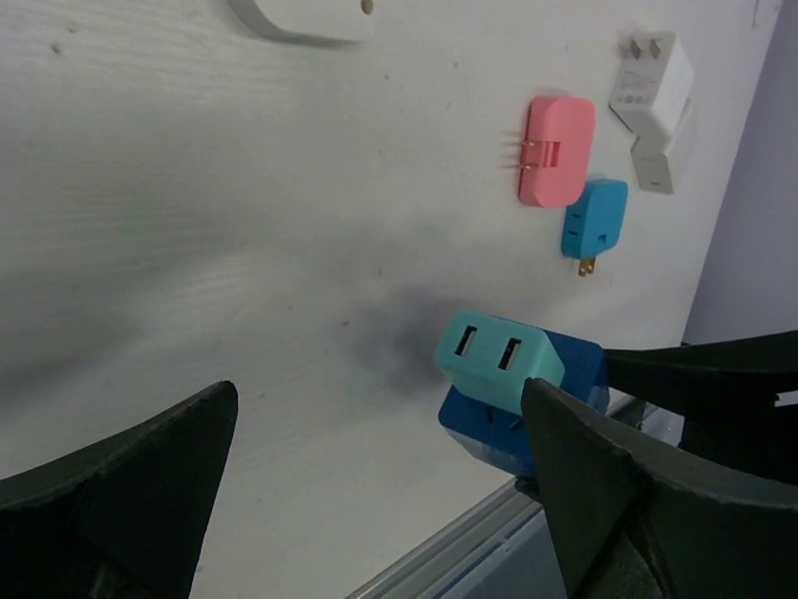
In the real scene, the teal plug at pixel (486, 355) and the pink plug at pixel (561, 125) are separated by 17.4cm, point to point.
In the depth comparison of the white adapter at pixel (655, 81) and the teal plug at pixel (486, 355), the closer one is the teal plug.
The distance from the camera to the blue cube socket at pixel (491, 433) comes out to 20.8cm.
